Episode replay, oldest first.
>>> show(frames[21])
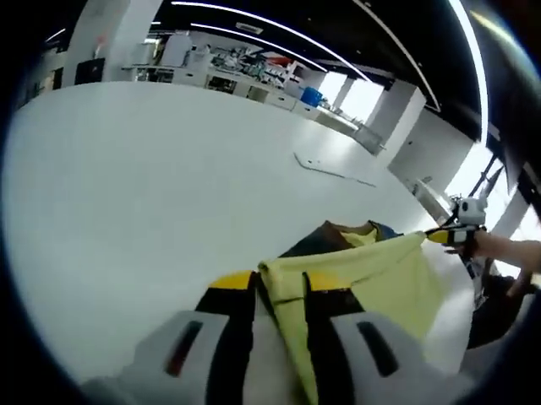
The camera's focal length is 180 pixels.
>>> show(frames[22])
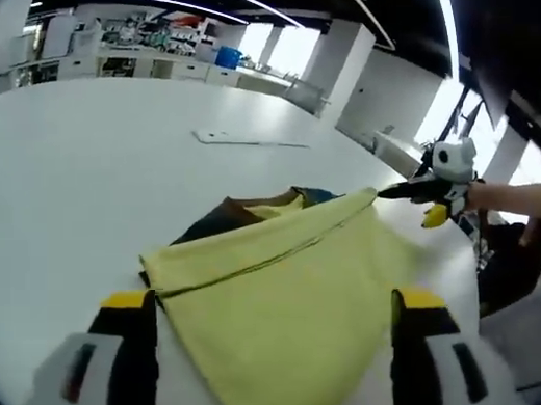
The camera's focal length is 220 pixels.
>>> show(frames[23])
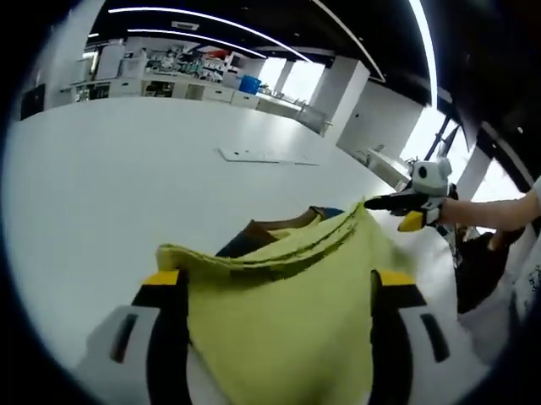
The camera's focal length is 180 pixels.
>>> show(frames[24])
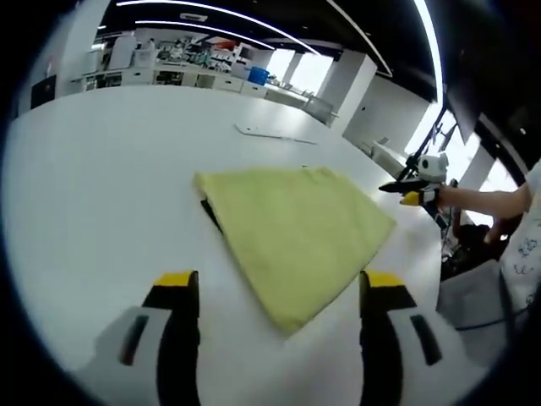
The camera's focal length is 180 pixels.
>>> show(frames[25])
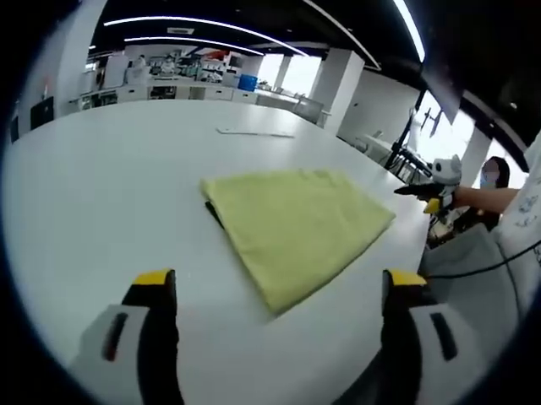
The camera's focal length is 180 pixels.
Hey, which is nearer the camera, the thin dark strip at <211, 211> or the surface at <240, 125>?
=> the thin dark strip at <211, 211>
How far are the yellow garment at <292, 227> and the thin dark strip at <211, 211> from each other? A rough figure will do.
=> 11 centimeters
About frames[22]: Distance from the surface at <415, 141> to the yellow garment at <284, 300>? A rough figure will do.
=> 521 centimeters
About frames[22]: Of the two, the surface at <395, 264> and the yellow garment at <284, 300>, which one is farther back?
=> the surface at <395, 264>
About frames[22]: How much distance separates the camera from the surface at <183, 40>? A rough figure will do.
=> 447 centimeters
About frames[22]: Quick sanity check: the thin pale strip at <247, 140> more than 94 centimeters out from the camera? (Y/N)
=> N
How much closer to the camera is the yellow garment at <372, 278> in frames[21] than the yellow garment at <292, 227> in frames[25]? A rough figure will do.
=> 7 centimeters
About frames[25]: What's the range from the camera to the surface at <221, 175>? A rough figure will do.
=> 30 centimeters
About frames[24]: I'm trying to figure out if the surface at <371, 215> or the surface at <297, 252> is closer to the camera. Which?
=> the surface at <297, 252>
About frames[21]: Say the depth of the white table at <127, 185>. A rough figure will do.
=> 15 centimeters
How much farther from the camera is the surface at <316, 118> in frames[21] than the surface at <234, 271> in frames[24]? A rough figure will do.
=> 243 centimeters
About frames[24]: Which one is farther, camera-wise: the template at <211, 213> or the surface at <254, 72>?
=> the surface at <254, 72>
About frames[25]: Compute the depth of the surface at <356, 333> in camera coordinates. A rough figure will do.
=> 14 centimeters
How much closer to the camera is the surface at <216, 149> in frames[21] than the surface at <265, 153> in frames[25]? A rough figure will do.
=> 15 centimeters
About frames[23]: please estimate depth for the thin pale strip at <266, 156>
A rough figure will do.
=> 40 centimeters
